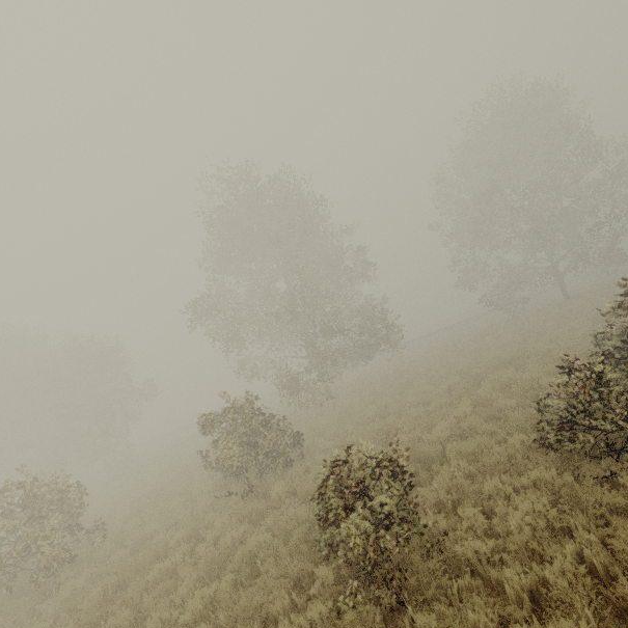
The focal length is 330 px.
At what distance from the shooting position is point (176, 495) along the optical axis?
47.0 ft

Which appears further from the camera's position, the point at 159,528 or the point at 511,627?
the point at 159,528

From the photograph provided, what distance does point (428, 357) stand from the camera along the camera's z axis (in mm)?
27343

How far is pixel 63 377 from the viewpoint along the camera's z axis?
2983 centimetres

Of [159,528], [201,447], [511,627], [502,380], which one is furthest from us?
[201,447]

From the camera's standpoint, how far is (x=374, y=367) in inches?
1310

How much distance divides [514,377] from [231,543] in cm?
1109

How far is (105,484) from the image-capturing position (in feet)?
73.1

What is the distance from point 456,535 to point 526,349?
535 inches

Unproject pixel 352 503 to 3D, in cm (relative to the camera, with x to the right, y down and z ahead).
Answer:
(63, 312, 553)

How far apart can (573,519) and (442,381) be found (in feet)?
37.7

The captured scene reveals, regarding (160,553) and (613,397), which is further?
(160,553)

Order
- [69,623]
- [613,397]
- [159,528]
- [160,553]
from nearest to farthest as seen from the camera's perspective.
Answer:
[613,397] → [69,623] → [160,553] → [159,528]

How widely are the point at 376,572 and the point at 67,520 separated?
12.7 m

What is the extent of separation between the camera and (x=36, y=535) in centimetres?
1009

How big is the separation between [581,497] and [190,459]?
68.1ft

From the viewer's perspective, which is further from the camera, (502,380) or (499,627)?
(502,380)

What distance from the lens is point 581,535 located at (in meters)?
4.82

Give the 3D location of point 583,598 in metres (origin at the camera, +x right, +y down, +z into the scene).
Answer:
(3.14, 3.31, 3.94)

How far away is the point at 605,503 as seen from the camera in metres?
5.15

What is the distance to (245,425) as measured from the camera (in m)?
12.5
